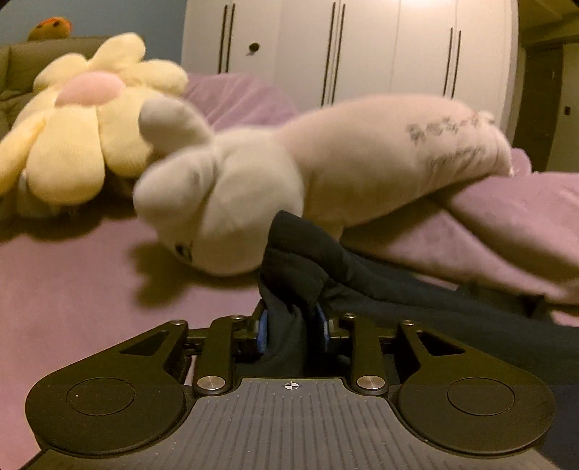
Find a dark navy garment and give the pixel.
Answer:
(398, 300)

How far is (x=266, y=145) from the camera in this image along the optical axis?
10.53 inches

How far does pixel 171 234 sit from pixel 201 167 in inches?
3.51

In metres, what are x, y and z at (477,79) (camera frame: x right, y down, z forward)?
(1.238, -1.060, 1.237)

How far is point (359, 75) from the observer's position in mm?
1505

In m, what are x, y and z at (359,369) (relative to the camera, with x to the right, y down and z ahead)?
(0.019, 0.036, 0.068)

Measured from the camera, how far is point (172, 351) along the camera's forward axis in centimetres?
7.5

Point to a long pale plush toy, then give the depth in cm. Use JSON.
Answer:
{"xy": [326, 174], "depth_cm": 27.3}

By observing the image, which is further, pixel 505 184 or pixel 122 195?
pixel 122 195

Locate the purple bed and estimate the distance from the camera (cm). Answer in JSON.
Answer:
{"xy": [91, 289], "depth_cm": 25.1}

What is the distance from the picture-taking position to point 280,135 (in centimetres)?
27.9

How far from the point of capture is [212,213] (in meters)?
0.249

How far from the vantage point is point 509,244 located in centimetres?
27.8

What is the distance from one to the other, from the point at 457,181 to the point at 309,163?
0.218 meters

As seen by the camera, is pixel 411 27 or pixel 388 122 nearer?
pixel 388 122

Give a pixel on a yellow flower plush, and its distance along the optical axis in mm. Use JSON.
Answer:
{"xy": [80, 127], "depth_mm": 311}

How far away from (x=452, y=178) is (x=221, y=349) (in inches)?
13.66

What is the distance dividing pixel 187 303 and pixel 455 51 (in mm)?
1994

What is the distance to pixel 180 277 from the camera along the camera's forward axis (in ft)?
0.962

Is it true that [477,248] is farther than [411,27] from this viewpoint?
No

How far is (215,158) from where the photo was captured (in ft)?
0.783
